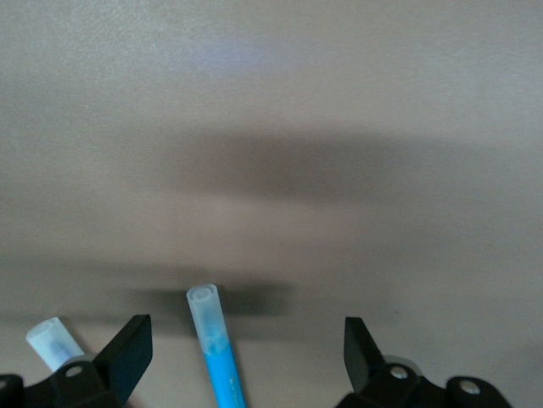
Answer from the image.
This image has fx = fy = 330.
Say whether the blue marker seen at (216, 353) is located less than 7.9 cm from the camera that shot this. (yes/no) No.
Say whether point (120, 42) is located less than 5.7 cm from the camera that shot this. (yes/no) No.
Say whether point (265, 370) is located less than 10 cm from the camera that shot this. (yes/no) No.
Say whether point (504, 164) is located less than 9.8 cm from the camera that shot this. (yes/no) No.
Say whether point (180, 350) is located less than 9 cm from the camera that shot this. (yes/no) No.
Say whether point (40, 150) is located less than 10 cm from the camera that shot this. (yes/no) No.
